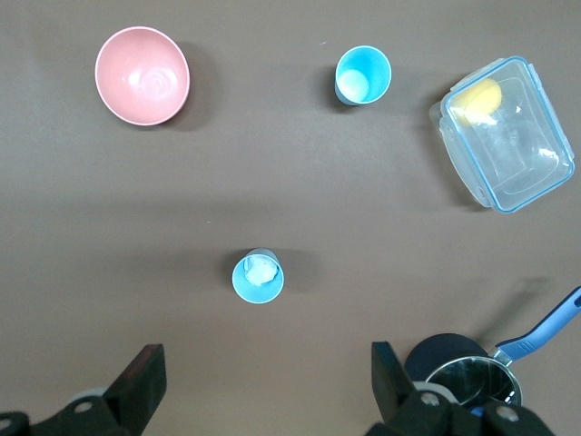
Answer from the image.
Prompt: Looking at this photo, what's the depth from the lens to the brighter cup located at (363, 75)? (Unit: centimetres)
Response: 55.2

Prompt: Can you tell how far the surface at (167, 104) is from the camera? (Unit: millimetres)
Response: 545

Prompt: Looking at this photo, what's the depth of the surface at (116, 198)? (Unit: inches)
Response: 22.8

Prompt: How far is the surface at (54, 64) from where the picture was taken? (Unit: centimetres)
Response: 54.3

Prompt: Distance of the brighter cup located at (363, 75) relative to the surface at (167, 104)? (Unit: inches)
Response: 12.2

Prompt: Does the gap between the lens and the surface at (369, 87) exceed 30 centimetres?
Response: yes

